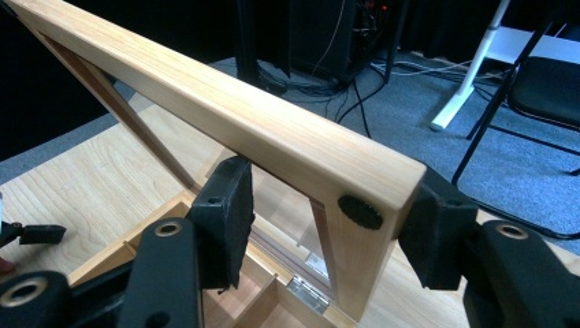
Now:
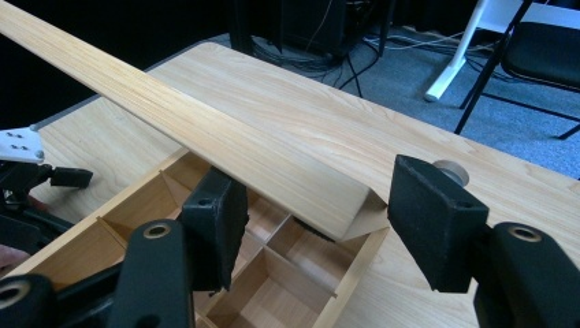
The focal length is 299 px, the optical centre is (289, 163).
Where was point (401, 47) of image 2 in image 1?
[408, 73]
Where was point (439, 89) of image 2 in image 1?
[446, 118]
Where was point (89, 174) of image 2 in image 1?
[62, 230]
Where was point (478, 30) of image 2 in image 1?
[486, 60]
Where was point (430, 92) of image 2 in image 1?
[436, 121]
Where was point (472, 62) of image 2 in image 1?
[481, 90]
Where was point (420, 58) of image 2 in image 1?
[427, 84]
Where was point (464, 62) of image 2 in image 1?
[472, 90]
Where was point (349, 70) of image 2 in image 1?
[354, 95]
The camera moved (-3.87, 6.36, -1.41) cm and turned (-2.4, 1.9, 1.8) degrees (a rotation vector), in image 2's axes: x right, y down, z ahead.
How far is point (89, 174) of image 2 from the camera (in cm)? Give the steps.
In image 1: (62, 230)
Lens distortion: small
With the camera's turn undone = (62, 230) rotated by (2.4, -1.9, -1.8) degrees = (50, 226)
Parallax in y = 226 - 174 = 52 px
Pixels from centre = 226 - 163 = 63 px
Depth = (focal length * move down - pixels from centre * move ahead) / parallax = (299 * 6.36 - 63 * (-1.41)) / 52 = (1901.64 - (-88.83)) / 52 = 1990.47 / 52 = 38.3 cm
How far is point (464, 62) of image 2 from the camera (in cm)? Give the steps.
In image 1: (472, 90)
Lens distortion: small
With the camera's turn undone = (472, 90) rotated by (2.4, -1.9, -1.8) degrees = (458, 73)
Parallax in y = 73 - 62 = 11 px
Pixels from centre = 73 - 163 = -90 px
Depth = (focal length * move down - pixels from centre * move ahead) / parallax = (299 * 6.36 - (-90) * (-1.41)) / 11 = (1901.64 - 126.9) / 11 = 1774.74 / 11 = 161.3 cm
